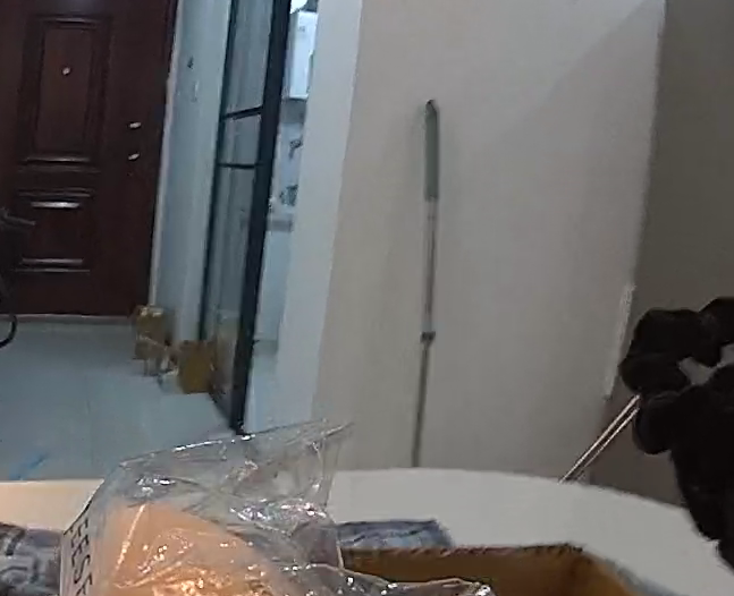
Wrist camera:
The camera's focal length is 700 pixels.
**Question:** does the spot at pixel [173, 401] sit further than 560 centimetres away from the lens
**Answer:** no

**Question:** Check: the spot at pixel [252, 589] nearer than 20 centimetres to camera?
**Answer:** yes

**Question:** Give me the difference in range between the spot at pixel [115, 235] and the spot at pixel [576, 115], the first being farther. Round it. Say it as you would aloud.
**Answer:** two hundred twelve centimetres

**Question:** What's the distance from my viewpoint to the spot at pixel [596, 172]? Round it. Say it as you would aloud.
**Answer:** one hundred eighty-four centimetres

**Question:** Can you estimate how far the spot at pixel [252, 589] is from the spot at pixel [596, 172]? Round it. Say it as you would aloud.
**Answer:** one hundred ninety-one centimetres

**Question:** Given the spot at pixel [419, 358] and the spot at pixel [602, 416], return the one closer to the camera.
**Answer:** the spot at pixel [419, 358]

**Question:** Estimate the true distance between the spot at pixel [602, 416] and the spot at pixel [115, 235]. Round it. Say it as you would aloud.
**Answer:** two hundred ninety-seven centimetres

